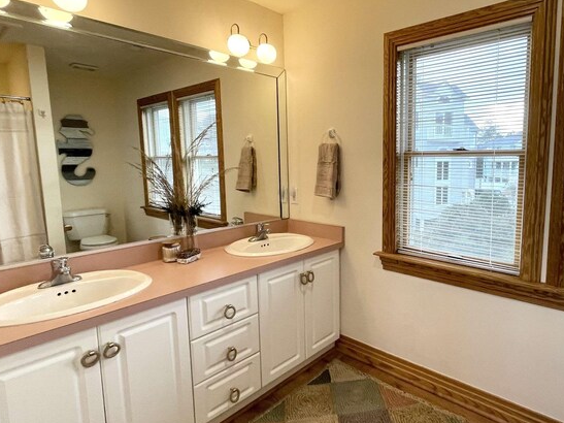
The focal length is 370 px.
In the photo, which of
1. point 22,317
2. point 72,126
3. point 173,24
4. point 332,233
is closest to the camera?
point 22,317

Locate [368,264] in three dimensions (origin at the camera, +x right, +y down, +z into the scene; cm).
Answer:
(55, 34, 239)

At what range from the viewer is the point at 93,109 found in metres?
1.74

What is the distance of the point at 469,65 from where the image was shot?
6.20ft

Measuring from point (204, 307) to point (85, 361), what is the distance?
0.52 meters

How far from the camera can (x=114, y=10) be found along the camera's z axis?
1744 millimetres

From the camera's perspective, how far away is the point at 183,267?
1846 millimetres

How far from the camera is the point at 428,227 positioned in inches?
84.1

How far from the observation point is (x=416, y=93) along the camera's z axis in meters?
2.09

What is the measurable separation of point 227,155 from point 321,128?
65cm

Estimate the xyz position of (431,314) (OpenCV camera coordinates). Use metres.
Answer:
(0.85, 0.58, 2.15)

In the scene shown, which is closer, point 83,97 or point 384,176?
point 83,97

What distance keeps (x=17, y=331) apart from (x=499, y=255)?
207cm

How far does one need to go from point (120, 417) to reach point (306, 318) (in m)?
1.16

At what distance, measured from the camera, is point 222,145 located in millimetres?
2325

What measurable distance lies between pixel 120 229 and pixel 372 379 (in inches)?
67.1

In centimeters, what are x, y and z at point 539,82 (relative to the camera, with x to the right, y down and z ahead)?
(111, -56, 165)

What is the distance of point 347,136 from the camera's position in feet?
7.71

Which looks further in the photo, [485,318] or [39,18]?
[485,318]

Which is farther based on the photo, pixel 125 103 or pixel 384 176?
pixel 384 176

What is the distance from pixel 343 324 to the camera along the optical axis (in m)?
2.57

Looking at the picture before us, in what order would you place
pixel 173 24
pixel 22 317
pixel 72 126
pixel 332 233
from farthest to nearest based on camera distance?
pixel 332 233 → pixel 173 24 → pixel 72 126 → pixel 22 317

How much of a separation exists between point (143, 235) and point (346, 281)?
53.0 inches
